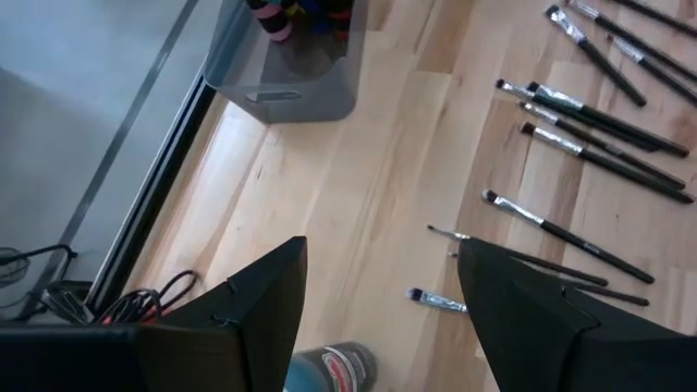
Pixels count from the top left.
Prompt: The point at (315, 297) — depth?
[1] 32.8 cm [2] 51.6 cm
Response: [1]

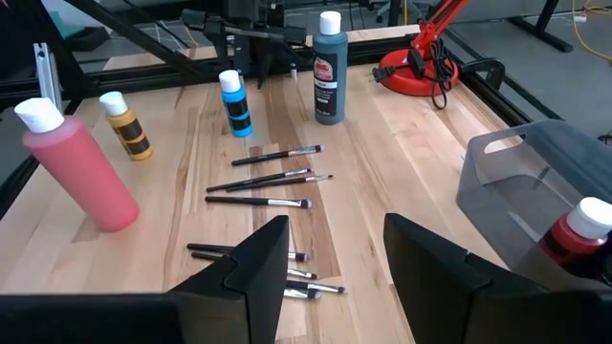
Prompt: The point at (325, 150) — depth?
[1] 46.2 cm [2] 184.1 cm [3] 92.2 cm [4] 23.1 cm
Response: [1]

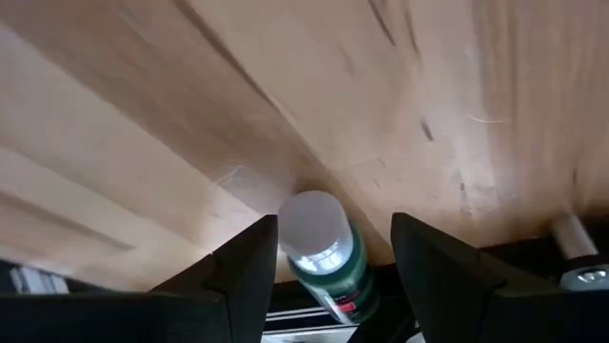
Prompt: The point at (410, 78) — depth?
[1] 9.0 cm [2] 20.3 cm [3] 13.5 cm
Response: [1]

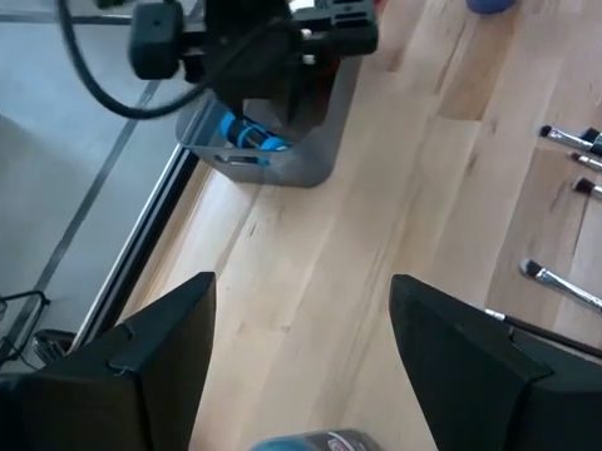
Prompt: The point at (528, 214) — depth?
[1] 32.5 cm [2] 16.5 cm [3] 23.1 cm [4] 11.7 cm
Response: [1]

